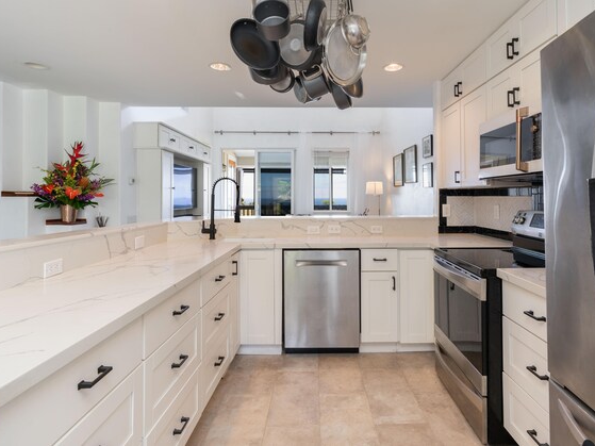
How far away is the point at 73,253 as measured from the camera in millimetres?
1659

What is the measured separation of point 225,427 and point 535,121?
2168mm

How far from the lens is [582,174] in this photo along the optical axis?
2.73ft

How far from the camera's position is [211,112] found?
6.93m

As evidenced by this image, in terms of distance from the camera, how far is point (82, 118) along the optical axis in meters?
3.78

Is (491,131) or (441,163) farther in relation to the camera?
(441,163)

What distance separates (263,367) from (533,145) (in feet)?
7.13

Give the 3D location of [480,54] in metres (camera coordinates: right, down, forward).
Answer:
(1.28, -1.18, 2.29)

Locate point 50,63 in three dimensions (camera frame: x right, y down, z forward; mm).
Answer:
(-1982, -1286, 2792)

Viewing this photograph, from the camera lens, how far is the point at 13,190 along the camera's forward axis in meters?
3.50

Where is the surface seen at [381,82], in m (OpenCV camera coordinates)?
(0.76, -1.26, 2.98)

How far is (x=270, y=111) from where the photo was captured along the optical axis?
23.1ft

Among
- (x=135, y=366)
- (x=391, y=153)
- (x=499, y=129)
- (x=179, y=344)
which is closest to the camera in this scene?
(x=135, y=366)

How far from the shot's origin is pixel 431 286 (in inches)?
101

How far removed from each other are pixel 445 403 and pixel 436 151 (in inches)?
81.1

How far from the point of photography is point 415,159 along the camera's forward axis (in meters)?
4.84

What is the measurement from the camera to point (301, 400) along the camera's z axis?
2.03 metres

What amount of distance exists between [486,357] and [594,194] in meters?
1.15

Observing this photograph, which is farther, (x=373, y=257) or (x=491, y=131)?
(x=373, y=257)

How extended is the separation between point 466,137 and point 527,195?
607mm

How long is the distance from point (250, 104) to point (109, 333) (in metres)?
3.24

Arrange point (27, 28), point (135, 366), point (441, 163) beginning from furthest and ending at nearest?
1. point (441, 163)
2. point (27, 28)
3. point (135, 366)

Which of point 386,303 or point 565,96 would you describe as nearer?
point 565,96
